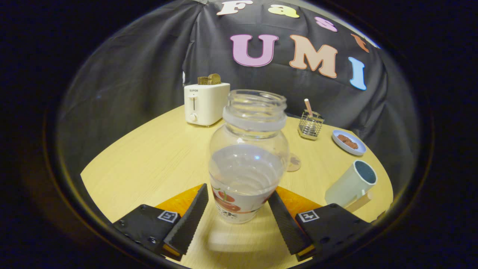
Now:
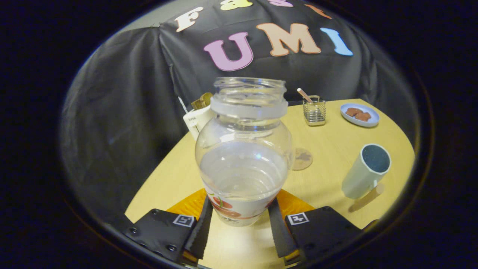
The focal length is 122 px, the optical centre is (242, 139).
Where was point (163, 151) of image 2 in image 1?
[144, 120]
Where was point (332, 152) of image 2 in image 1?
[318, 164]
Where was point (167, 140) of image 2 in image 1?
[152, 110]
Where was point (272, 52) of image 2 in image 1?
[291, 62]
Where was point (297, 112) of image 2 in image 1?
[292, 123]
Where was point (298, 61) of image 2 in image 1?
[310, 79]
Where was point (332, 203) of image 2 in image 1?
hidden
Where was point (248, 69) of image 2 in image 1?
[260, 69]
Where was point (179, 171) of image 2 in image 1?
[155, 142]
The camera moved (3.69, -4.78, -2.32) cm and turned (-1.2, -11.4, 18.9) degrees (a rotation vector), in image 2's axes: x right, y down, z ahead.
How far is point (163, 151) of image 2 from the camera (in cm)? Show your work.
Same point in image 1: (144, 120)
Lens distortion: too large to triangulate
Depth ≈ 62.3 cm
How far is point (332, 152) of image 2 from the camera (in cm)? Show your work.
Same point in image 1: (318, 164)
Lens distortion: too large to triangulate
Depth ≈ 25.9 cm
